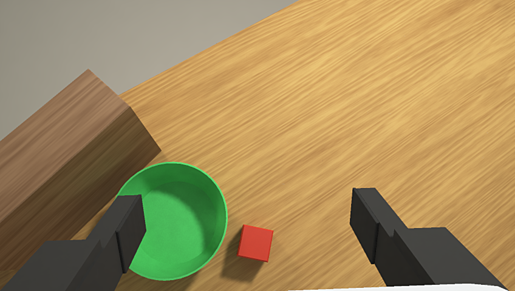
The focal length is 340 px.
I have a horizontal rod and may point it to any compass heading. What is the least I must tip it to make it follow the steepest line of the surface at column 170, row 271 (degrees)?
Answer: 72°
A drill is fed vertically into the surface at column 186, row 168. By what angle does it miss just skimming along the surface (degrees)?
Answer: 9°
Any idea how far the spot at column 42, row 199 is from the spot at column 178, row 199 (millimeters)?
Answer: 134 millimeters
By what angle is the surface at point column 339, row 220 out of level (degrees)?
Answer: 0°
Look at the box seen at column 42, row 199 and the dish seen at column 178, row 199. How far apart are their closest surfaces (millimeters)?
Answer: 13 millimeters
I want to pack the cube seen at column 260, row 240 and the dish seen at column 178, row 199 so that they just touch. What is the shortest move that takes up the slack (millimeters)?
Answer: 17 millimeters
